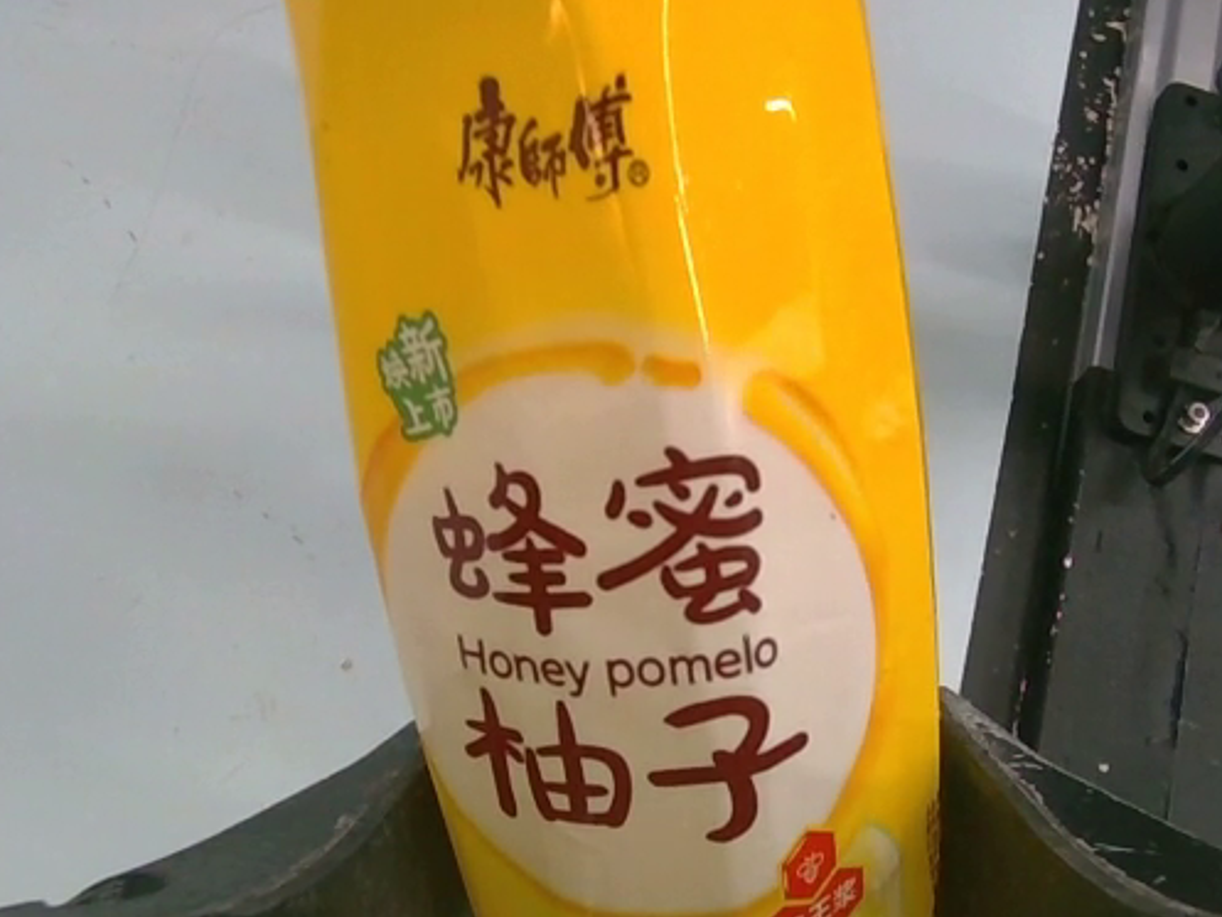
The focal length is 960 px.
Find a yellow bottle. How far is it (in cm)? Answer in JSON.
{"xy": [611, 244], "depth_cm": 8.1}
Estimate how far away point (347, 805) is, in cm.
9.6
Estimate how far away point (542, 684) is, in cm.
9.4
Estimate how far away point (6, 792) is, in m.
0.358
